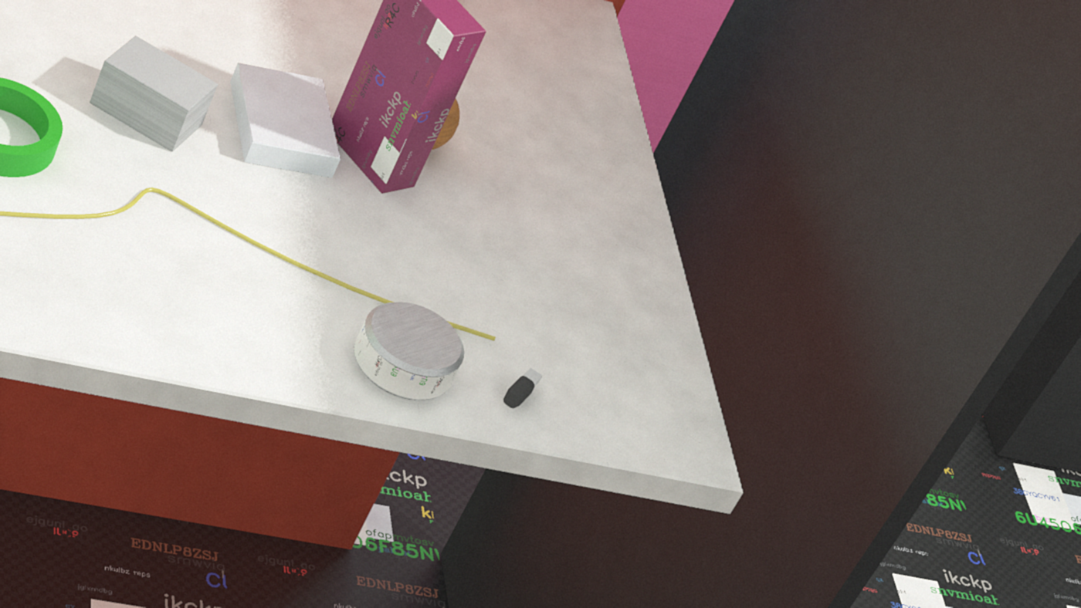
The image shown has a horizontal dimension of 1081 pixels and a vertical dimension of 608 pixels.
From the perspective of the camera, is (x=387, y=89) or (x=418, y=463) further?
(x=418, y=463)

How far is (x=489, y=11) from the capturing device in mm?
2574

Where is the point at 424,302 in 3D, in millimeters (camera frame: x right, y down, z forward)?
(-97, -1, 2190)

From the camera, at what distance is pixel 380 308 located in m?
2.105

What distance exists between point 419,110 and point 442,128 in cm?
9.6

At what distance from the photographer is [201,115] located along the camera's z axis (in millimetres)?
2234

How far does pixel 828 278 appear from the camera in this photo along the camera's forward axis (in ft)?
7.846

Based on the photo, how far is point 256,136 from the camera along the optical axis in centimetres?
223.2

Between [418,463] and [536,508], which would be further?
[418,463]

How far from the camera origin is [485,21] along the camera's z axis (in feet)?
8.388

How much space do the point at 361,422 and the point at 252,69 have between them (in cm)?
40.5

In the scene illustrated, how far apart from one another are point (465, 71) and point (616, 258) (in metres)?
0.237

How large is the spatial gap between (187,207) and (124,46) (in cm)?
16.0

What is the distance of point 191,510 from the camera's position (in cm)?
309.2

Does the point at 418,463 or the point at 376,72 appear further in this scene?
the point at 418,463

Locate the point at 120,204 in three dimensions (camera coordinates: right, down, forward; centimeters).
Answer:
(-34.3, -8.1, 213.2)

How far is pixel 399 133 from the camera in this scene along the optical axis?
7.375ft

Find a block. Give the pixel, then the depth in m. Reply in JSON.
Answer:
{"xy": [153, 93], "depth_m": 2.187}
